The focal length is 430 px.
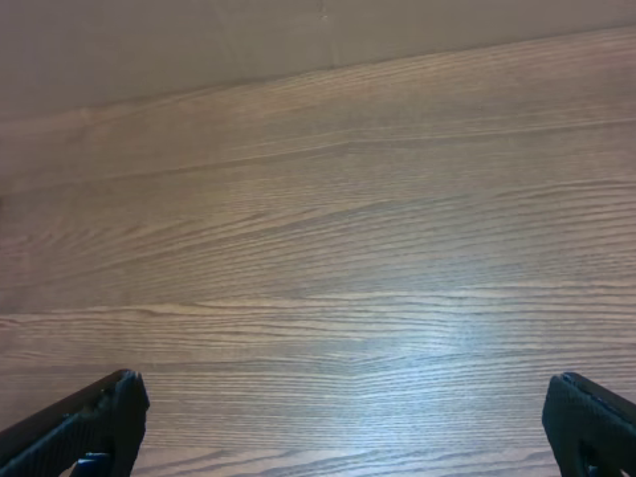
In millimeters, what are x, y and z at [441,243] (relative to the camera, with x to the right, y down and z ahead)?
(146, 5, 495)

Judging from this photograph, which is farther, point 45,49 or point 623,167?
point 45,49

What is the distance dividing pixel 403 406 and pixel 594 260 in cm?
25.6

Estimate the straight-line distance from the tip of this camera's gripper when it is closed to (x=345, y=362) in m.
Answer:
0.380

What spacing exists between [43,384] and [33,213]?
0.279 meters

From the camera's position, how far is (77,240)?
63.6 cm

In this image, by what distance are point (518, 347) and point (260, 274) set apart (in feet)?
0.996

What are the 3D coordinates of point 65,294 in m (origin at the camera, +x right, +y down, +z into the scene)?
(-0.337, 0.076, 0.595)

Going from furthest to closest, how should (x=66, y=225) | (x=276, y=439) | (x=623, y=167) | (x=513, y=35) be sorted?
(x=66, y=225)
(x=513, y=35)
(x=623, y=167)
(x=276, y=439)

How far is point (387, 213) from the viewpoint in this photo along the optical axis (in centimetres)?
53.1

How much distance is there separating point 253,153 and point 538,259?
0.406 metres

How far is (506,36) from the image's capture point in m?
0.606

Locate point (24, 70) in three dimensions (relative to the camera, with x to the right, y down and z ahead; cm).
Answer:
(-47.3, -27.1, 71.9)

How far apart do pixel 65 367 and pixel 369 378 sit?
37.6cm

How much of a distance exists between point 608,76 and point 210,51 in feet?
1.866

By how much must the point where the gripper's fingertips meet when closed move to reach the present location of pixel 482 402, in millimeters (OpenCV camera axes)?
(156, 126, 315)

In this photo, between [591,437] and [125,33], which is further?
[125,33]

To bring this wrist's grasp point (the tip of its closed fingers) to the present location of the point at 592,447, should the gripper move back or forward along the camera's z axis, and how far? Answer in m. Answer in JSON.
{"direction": "back", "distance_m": 0.019}

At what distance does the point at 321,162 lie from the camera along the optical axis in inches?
23.39

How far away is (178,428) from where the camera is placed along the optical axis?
474 mm

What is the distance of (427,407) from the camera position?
0.420m

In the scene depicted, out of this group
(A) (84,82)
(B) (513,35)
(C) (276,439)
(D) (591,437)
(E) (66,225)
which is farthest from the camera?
(A) (84,82)

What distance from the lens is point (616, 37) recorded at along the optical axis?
56.8 centimetres

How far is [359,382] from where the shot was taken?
1.471 ft

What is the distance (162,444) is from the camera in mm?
471

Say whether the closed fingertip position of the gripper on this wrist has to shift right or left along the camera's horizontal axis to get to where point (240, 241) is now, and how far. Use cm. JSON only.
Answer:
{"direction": "left", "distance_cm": 10.5}

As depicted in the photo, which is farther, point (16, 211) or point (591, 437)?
point (16, 211)
